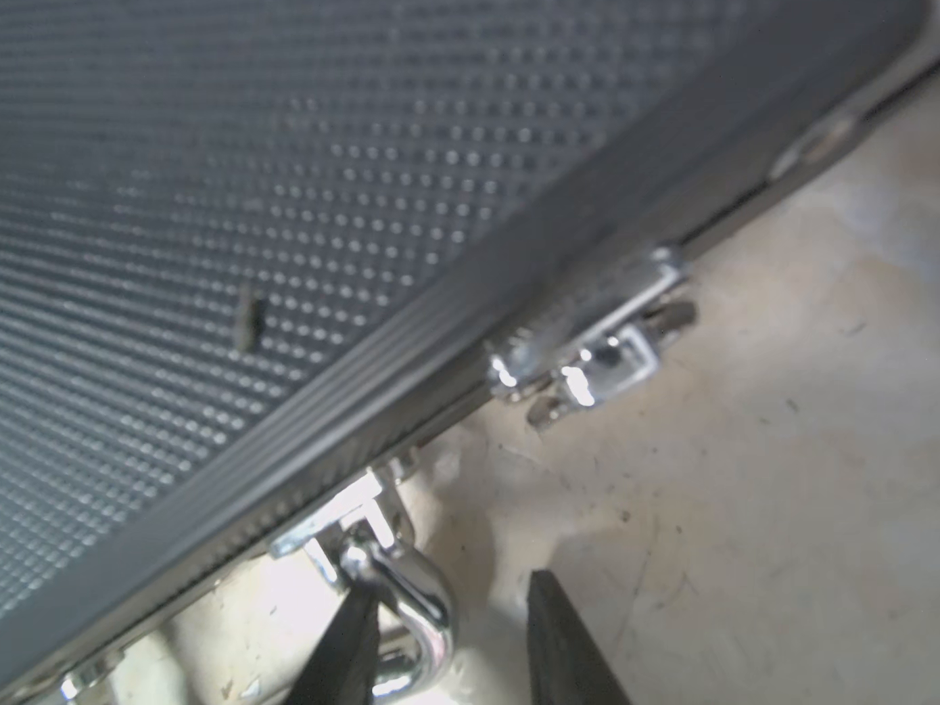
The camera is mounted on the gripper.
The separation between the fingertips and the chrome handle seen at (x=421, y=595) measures 0.4in.
